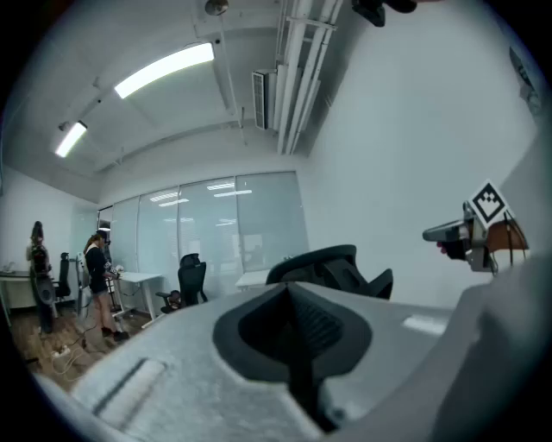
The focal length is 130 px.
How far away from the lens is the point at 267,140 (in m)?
2.226

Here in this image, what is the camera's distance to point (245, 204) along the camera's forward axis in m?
2.015

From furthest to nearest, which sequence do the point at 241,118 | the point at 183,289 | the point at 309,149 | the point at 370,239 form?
1. the point at 309,149
2. the point at 241,118
3. the point at 183,289
4. the point at 370,239

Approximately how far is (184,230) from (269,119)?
7.112 feet

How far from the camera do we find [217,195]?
1.997m

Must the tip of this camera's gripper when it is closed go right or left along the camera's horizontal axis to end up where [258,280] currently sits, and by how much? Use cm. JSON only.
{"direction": "left", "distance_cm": 26.3}

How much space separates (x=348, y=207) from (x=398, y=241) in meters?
0.654

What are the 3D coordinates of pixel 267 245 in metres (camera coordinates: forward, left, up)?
(1.947, 0.200, -0.385)

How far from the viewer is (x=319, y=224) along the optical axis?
2.047m

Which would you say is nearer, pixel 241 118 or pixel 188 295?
pixel 188 295

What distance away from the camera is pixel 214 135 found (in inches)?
84.75

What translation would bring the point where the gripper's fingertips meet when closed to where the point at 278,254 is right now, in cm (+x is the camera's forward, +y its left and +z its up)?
(183.1, 5.1, -46.3)

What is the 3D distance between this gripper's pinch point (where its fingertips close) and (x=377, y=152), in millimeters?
1166

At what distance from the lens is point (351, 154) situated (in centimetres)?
111.4

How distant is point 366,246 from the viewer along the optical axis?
1.067 m

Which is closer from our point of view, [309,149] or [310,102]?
[310,102]

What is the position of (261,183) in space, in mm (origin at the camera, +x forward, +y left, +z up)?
(2094, 318, 612)

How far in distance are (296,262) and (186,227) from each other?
88.05 inches

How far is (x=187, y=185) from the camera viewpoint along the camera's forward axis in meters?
1.974

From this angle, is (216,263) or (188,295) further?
(216,263)

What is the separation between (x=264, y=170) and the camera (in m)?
2.125

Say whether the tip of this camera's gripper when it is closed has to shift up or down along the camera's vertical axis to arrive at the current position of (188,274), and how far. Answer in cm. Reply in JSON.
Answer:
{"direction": "down", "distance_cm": 58.3}

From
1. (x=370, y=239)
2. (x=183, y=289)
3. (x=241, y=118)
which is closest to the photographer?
(x=370, y=239)

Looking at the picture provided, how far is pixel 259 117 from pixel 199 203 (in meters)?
1.611

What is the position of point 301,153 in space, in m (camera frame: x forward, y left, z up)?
(2.245, -0.380, 1.250)

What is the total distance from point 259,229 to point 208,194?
1044mm

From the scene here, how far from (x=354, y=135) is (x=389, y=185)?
0.608 meters
